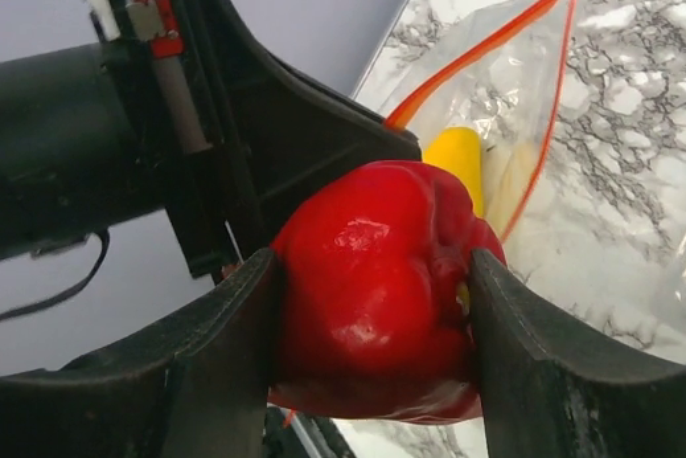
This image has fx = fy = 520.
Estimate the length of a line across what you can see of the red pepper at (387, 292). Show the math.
Real size ≈ 6.5 cm
Edges: (384, 418), (391, 161)
Size in pixels = √((391 − 384)² + (418 − 161)²) = 257 px
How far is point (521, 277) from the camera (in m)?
0.386
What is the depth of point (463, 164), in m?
0.407
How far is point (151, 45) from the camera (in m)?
0.143
